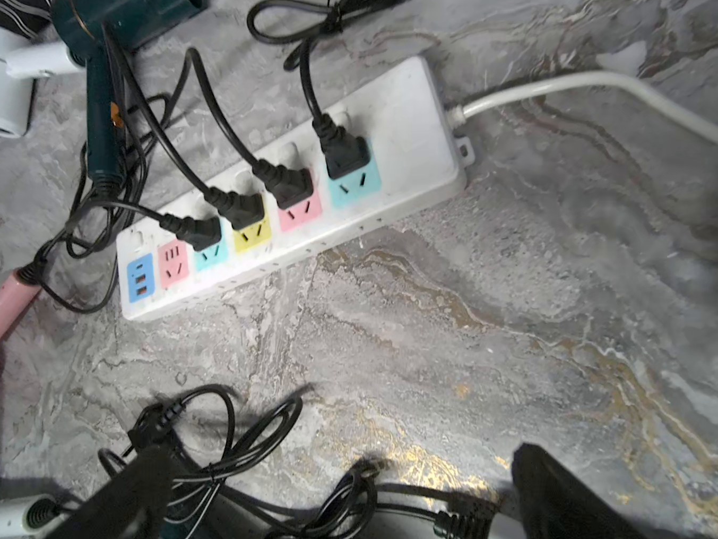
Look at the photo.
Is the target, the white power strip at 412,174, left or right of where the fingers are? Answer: right
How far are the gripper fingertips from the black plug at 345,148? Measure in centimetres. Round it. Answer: ~16 centimetres
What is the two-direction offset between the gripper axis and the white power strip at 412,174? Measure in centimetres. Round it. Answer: right by 3 centimetres / up by 4 centimetres
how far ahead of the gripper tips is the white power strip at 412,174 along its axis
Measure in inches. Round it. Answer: ~6 inches
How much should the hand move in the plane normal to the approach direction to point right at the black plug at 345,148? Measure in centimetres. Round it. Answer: left by 1 centimetre / up by 5 centimetres
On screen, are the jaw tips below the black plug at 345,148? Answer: yes
